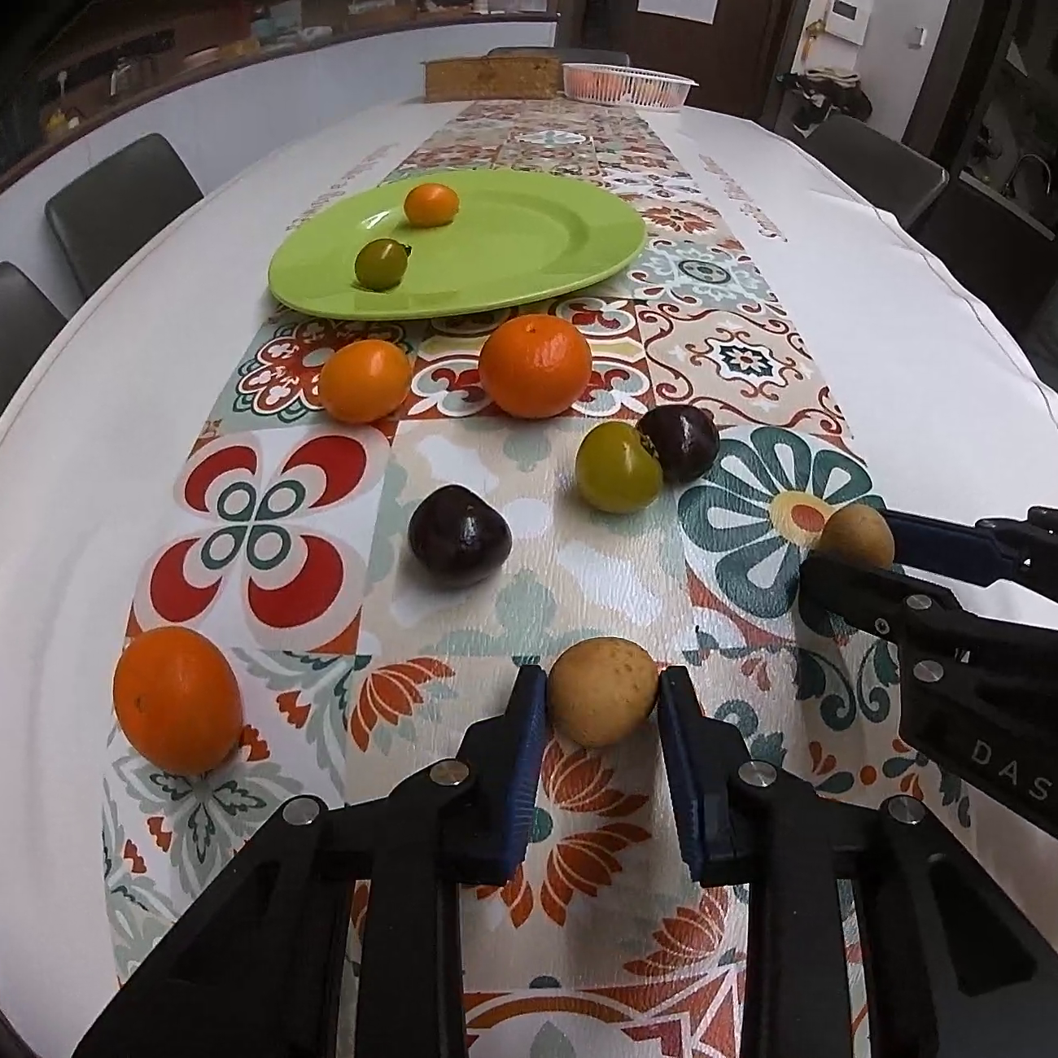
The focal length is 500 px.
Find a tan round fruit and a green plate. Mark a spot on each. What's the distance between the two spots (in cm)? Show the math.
Tan round fruit: pixel (602, 690), depth ≈ 10.9 cm
Green plate: pixel (527, 253), depth ≈ 24.1 cm
Offset in the image plane ≈ 20.1 cm
Depth offset = 24.1 - 10.9 = 13.2 cm
Distance = sqrt(offset in the image plane^2 + depth offset^2) = sqrt(20.1^2 + 13.2^2) = 24.0 cm
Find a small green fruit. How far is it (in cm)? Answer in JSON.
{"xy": [381, 263], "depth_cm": 19.8}
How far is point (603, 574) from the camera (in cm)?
15.1
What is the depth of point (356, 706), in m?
0.121
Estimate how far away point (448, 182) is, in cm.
27.8
